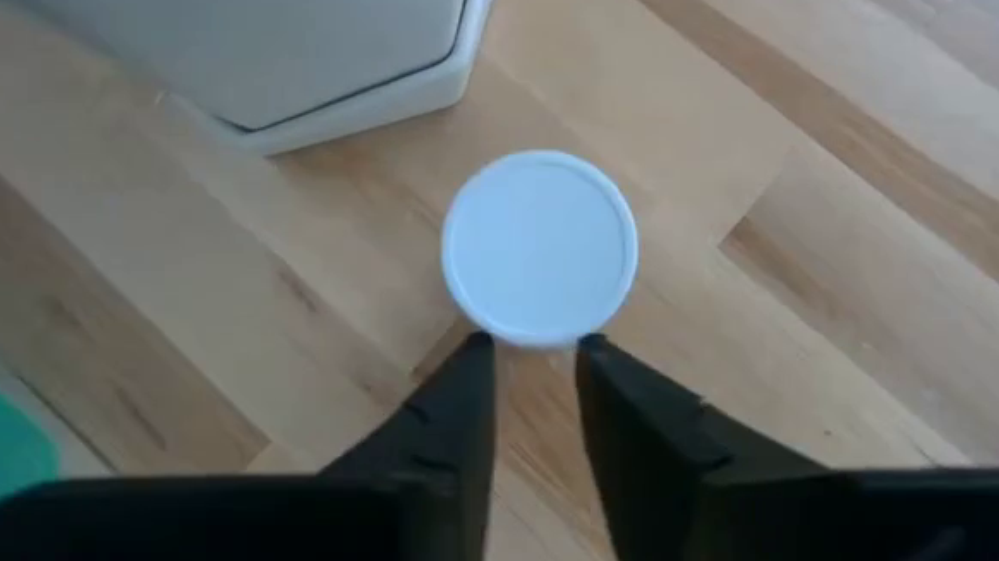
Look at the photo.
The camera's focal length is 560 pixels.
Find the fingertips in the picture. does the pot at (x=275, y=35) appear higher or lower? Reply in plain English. The pot at (x=275, y=35) is higher in the picture.
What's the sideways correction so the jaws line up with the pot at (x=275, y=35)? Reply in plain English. 5.1 cm to the left.
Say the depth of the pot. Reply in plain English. The depth is 10.4 cm.
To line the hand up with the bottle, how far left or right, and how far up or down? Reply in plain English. Shift 0.2 cm to the left and 2.4 cm up.
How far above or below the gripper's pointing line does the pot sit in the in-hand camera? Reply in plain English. Moving 5.8 cm up aligns it.
